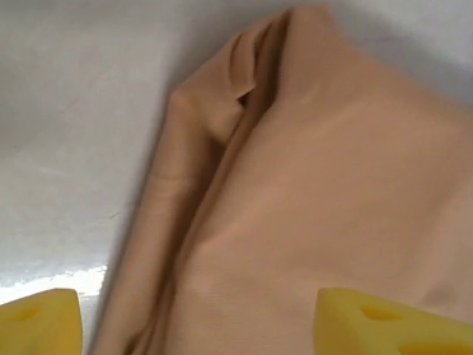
the tan cloth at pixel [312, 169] lateral position vs fingertips: right by 3.4 centimetres
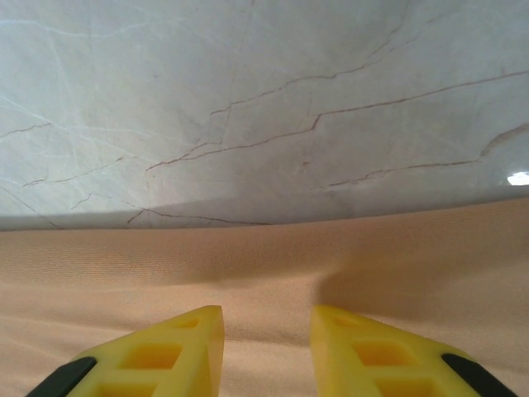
the tan fabric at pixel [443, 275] lateral position vs fingertips: right by 4.4 centimetres
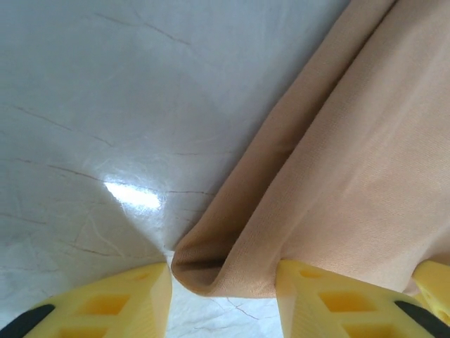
the tan cloth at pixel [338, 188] lateral position vs fingertips: right by 4.0 centimetres
